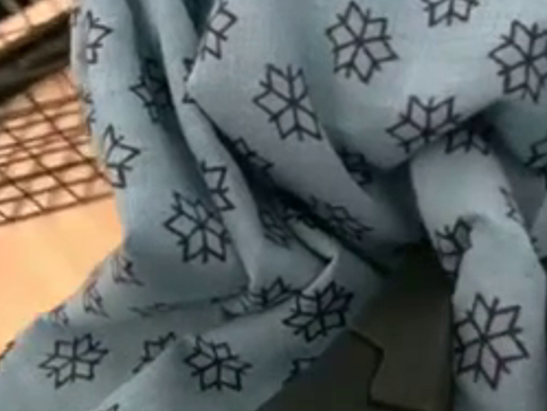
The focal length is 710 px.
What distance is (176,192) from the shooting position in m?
0.093

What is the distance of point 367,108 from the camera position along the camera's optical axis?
0.276 ft

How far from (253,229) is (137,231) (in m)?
0.014

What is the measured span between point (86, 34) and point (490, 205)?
0.056 meters

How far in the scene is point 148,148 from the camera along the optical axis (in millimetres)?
93

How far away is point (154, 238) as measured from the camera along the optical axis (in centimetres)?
9.3

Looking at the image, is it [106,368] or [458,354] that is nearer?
[458,354]

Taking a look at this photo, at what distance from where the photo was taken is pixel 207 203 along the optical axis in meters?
0.094

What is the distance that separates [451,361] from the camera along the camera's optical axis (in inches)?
3.01

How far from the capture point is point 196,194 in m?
0.094

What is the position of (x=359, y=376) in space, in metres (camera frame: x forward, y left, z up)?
(0.066, -0.008, -0.016)

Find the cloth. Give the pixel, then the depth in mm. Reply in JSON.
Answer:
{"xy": [473, 308], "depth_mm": 79}

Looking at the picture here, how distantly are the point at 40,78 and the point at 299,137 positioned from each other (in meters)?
0.680

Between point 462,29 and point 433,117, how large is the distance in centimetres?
1.2

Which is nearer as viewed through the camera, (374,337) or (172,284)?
(374,337)

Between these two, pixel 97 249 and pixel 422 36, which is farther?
pixel 97 249

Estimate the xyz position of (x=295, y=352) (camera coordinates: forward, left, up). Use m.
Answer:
(0.096, -0.003, -0.019)

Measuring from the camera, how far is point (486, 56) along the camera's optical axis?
8.1 cm
